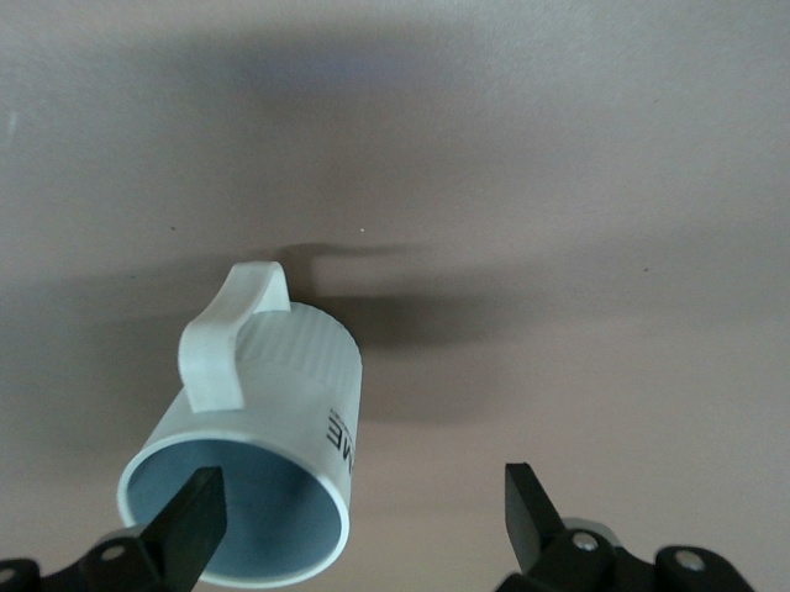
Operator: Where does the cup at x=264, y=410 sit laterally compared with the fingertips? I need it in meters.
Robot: left 0.036 m
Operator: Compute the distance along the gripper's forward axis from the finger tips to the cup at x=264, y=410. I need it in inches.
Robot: 0.3 in
